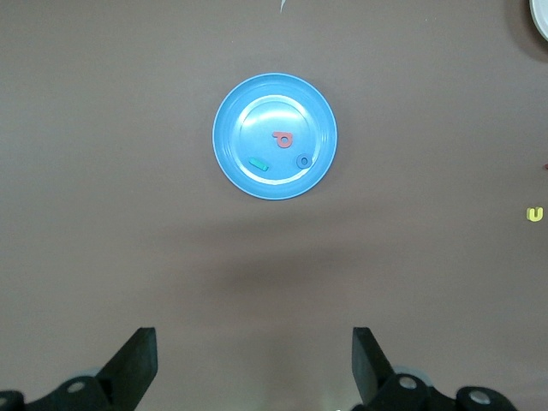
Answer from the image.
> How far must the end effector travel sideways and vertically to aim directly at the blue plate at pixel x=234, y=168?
60 millimetres left, then 96 millimetres up
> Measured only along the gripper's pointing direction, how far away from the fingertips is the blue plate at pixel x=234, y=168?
around 389 millimetres
